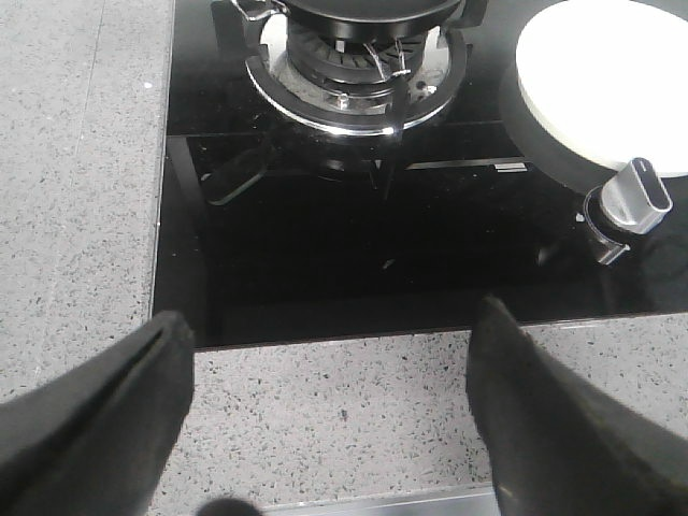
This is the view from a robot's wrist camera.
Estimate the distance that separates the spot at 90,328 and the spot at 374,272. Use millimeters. 173 millimeters.
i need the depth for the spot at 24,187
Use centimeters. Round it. 36 centimeters.
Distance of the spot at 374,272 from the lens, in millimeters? 338 millimeters.
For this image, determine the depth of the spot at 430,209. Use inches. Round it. 14 inches.
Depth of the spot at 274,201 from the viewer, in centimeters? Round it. 36 centimeters.
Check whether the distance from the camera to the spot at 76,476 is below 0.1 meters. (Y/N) Y.
